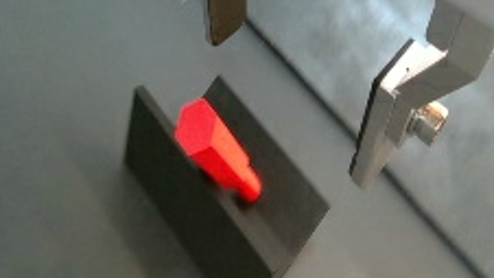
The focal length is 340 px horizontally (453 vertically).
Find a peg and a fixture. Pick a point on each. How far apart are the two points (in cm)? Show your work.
Peg: pixel (217, 149), depth ≈ 17.0 cm
Fixture: pixel (213, 226), depth ≈ 19.8 cm
Difference across the image ≈ 3.3 cm
Depth difference = 19.8 − 17.0 = 2.8 cm
Straight-line distance = √(difference across the image² + depth difference²) = √(3.3² + 2.8²) = 4.3 cm
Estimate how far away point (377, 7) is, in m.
0.410
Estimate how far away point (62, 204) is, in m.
0.203
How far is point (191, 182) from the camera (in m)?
0.201
